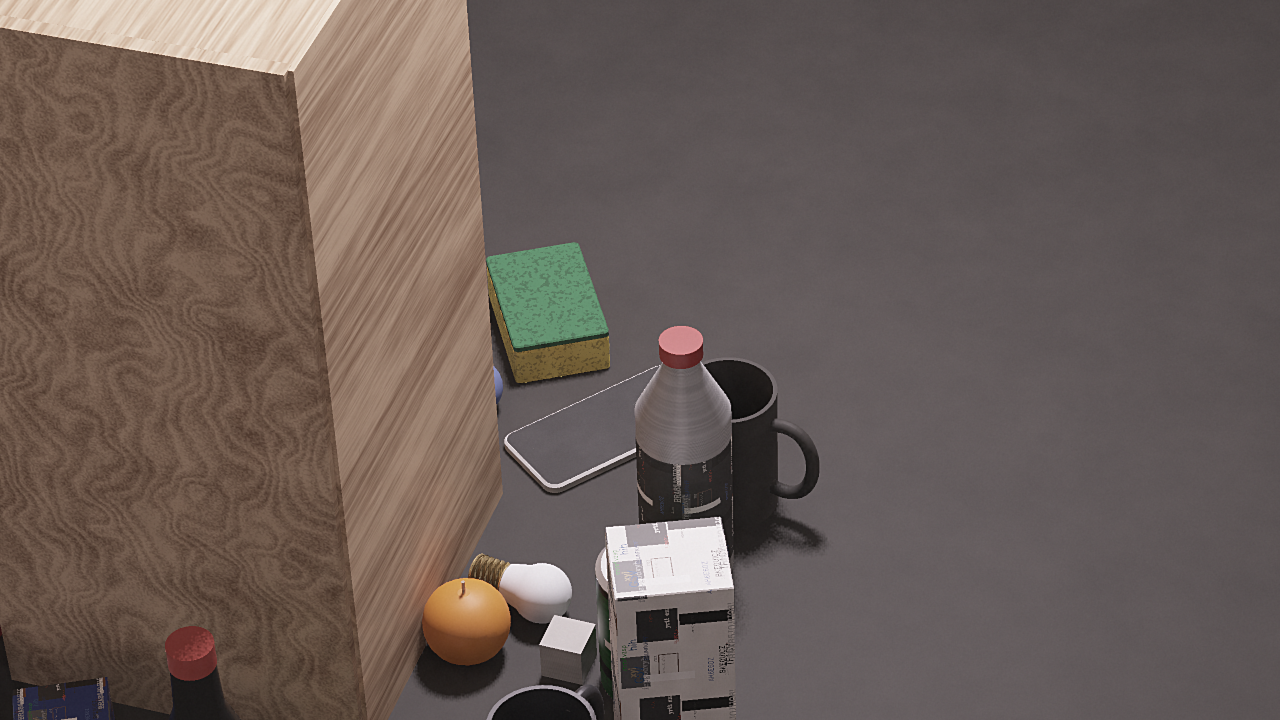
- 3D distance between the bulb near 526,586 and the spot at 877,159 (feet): 1.9
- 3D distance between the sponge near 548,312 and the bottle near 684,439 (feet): 1.0
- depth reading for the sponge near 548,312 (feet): 8.8
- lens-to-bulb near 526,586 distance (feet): 8.1
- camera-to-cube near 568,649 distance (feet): 7.9
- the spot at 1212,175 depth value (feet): 9.3
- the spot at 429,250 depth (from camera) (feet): 7.6
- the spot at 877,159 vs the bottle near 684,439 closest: bottle near 684,439
